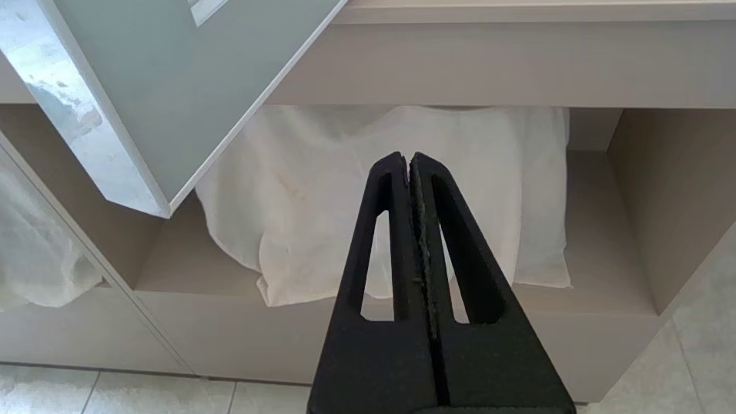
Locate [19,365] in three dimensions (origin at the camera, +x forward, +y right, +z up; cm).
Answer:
(116.0, -81.2, -37.1)

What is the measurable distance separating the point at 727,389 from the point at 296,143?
3.505ft

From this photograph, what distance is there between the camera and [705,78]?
1.344ft

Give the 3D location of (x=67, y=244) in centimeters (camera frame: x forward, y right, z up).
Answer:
(81.2, -49.2, -6.1)

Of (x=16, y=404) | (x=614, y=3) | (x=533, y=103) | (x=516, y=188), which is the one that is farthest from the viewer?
(x=16, y=404)

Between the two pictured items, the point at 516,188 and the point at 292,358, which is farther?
the point at 292,358

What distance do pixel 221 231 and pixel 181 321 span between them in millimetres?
226

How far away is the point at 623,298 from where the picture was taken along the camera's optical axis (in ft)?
2.463

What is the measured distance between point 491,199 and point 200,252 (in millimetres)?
493

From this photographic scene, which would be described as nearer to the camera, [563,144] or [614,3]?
[614,3]

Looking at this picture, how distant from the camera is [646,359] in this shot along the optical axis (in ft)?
3.628

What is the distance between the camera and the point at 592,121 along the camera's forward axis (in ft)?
2.892

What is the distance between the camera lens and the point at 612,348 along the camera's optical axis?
82.7cm

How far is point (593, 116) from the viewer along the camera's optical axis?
0.866 m

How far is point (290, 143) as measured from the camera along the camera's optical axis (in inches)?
25.50

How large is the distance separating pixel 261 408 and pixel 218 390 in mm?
108

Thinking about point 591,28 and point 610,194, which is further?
point 610,194

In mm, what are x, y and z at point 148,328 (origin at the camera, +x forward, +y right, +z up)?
(917, -402, -222)

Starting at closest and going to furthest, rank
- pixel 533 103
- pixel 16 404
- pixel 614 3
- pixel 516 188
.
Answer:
pixel 614 3 < pixel 533 103 < pixel 516 188 < pixel 16 404

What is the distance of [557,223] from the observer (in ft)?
2.416

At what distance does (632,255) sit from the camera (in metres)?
0.788

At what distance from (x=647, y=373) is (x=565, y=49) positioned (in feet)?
3.180

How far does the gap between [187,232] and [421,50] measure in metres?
0.618
